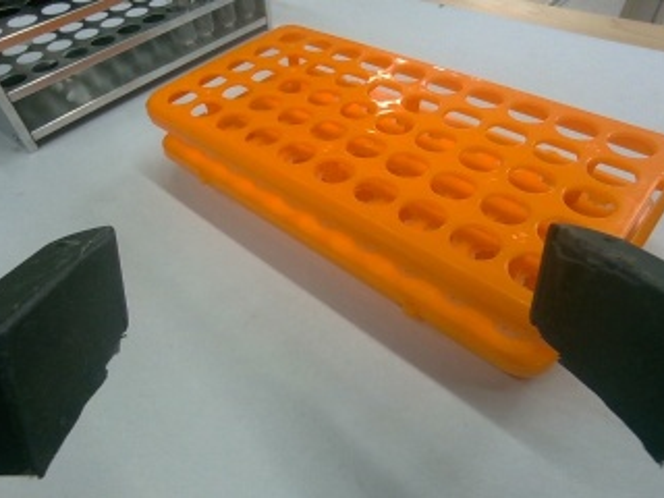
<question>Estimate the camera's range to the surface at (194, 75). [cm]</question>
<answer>26.3 centimetres</answer>
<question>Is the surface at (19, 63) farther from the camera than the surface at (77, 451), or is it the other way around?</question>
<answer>the surface at (19, 63)</answer>
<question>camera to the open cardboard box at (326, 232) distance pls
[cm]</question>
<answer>open cardboard box not visible</answer>
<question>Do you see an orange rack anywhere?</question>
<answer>yes</answer>
